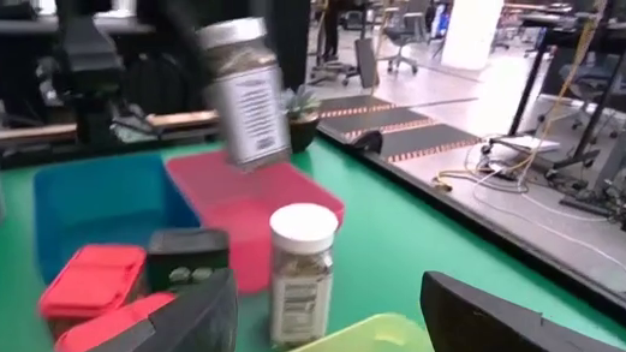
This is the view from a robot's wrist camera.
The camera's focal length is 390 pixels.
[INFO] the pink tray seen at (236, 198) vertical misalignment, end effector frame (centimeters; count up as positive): -9.5
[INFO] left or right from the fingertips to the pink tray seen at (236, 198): left
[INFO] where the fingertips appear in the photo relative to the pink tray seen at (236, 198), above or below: below
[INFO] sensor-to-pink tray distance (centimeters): 49.4
